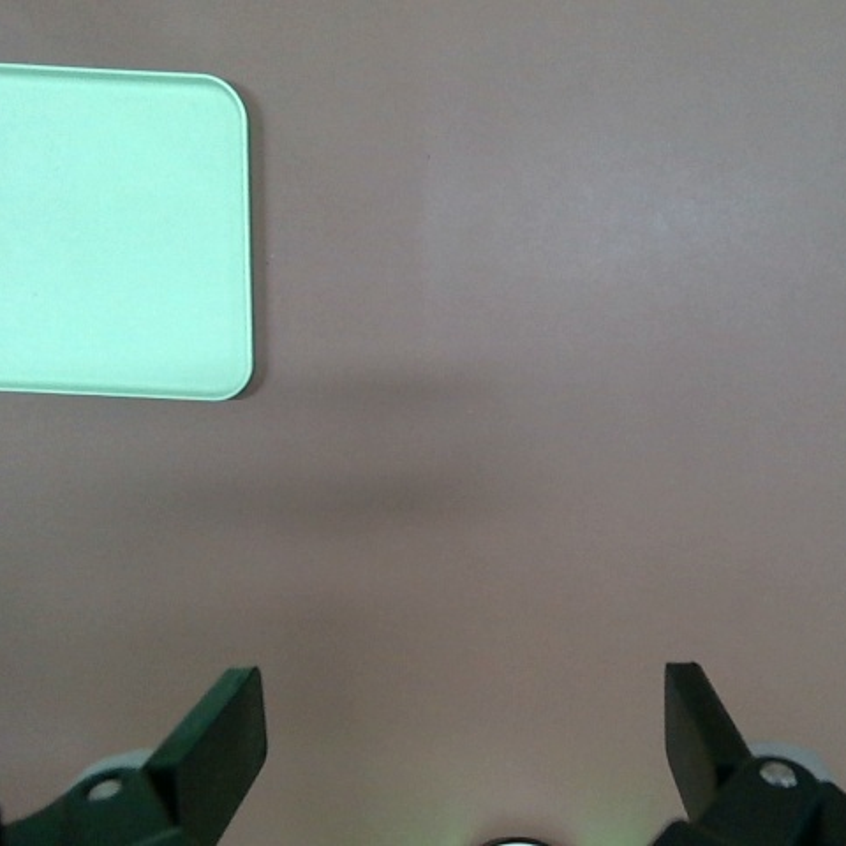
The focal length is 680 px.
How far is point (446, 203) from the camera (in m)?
0.569
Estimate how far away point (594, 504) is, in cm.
62.1
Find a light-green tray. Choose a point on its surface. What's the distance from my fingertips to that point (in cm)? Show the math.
Where the fingertips would meet: pixel (465, 674), depth ≈ 16.4 cm
Light-green tray: pixel (96, 219), depth ≈ 57.1 cm
Forward = object depth - fingertip depth = 57.1 - 16.4 = 40.7 cm
Right of the fingertips ≈ -33.9 cm
Down from the fingertips ≈ -23.4 cm
Total distance = √(forward² + right² + down²) = √(40.7² + (-33.9)² + (-23.4)²) = 57.9 cm
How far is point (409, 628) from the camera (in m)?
0.649
